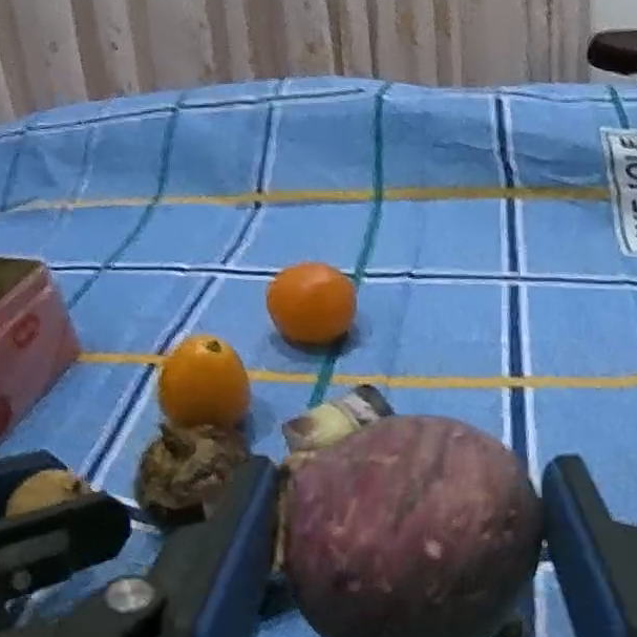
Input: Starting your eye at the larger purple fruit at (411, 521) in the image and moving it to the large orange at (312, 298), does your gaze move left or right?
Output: left
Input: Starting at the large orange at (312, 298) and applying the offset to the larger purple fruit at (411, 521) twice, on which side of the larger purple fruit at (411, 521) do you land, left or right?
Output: right
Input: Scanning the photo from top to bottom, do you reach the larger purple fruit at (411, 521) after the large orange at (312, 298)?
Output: yes
